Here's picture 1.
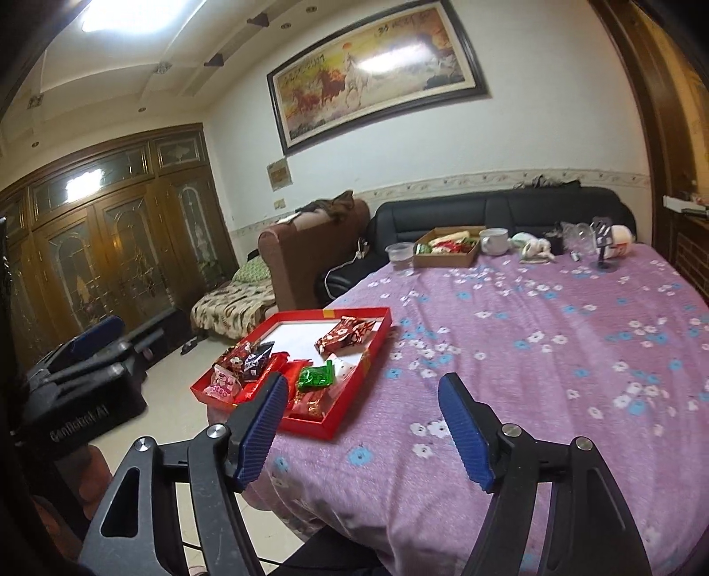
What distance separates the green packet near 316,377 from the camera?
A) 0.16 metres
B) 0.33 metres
B
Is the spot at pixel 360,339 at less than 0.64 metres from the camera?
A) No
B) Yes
B
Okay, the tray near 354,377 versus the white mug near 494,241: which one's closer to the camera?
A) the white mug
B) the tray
B
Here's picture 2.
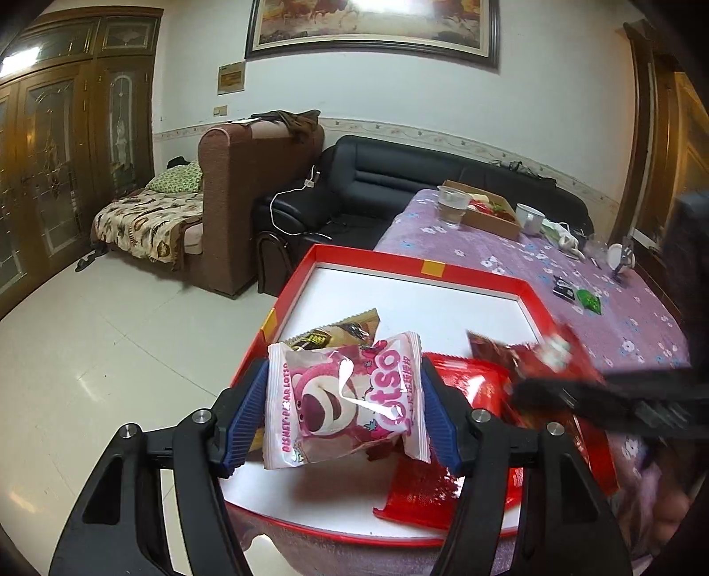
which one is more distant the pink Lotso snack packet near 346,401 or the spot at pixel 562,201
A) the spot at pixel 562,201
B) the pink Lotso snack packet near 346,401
A
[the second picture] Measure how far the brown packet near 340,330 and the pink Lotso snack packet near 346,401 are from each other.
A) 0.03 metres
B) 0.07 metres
B
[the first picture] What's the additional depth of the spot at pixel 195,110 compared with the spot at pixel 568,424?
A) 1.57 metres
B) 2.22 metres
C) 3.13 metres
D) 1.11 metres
B
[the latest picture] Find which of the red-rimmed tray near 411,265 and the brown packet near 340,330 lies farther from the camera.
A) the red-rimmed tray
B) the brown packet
A
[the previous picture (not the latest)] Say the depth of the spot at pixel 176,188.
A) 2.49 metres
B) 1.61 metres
A
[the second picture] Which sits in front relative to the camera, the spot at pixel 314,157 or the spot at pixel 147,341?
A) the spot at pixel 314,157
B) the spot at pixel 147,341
B
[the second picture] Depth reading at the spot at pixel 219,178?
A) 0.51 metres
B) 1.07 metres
B
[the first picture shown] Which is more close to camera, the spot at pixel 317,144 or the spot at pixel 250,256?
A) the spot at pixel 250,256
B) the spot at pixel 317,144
B
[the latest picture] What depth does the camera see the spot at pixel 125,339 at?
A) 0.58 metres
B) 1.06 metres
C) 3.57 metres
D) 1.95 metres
B
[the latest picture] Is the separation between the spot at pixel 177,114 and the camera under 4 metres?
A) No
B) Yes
B
